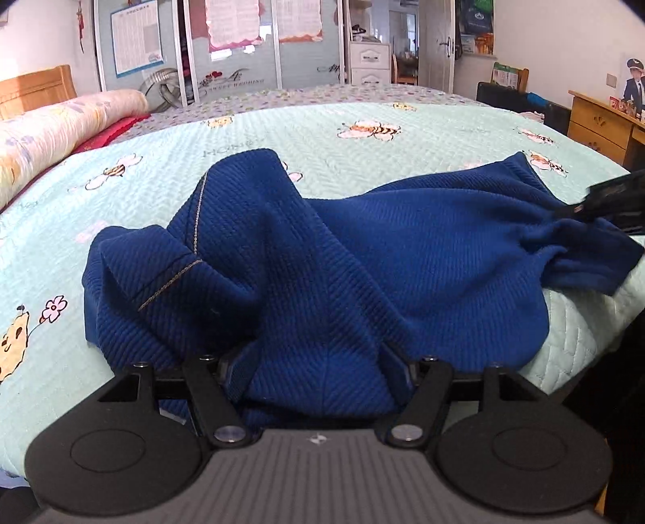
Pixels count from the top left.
the mint bee-print quilt at <423, 133> further than 90 cm from cam
Return a boolean.
False
How much farther away does pixel <349, 91> sit than pixel <280, 302>? Reply in plain English.
Relative to the camera, pixel <349, 91> is deeper than pixel <280, 302> by 103.9 cm.
distance from camera to pixel <465, 59>? Reply in plain English.
The estimated depth of pixel <465, 59> from the camera is 210.2 cm.
